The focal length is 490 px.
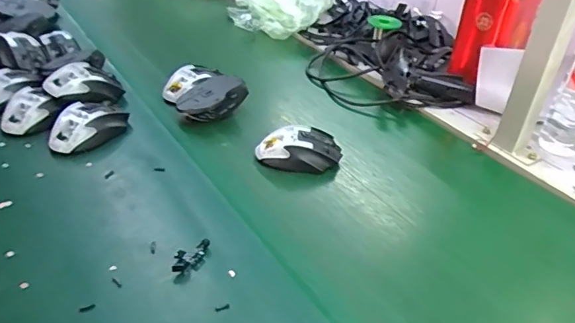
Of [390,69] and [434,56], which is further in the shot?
[434,56]

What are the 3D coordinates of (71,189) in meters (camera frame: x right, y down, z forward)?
(-0.262, 0.033, 0.597)

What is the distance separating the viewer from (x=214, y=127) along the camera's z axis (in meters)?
0.745

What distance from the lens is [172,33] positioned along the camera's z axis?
48.16 inches

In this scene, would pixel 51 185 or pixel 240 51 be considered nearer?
pixel 51 185

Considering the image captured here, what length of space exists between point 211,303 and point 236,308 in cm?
2.5

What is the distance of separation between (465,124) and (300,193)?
1.140ft

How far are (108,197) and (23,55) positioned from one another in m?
0.363

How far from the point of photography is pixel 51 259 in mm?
505

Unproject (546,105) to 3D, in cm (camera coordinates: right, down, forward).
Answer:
(39.5, -8.6, 72.7)

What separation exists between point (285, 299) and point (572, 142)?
0.512 m

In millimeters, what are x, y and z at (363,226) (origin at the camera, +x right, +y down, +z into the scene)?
(92, 78, 587)

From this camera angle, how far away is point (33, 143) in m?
0.677

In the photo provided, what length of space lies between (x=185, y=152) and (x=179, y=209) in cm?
13.3

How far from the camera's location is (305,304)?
477mm

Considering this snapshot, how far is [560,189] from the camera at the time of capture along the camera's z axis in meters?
0.663

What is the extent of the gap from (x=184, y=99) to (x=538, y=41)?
1.666 ft

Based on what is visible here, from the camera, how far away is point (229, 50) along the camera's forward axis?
1.108m

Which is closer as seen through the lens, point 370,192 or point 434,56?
point 370,192

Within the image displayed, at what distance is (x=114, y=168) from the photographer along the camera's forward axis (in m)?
0.636

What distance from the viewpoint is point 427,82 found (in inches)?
32.37

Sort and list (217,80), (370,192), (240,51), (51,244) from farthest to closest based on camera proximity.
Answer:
(240,51) → (217,80) → (370,192) → (51,244)

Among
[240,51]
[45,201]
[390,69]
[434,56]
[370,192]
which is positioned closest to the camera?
[45,201]
